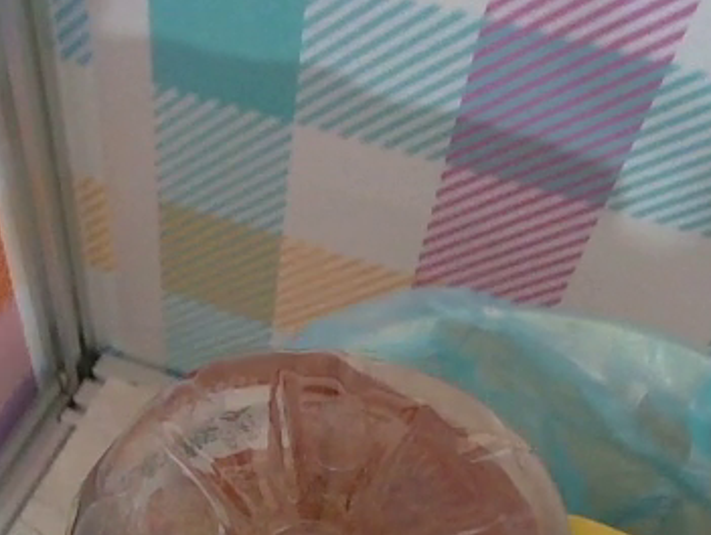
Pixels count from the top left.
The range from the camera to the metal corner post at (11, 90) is 447 mm.
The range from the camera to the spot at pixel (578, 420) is 320 mm.
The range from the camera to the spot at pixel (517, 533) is 77 mm.
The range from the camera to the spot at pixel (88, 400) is 612 mm.
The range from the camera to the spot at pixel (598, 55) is 377 mm.
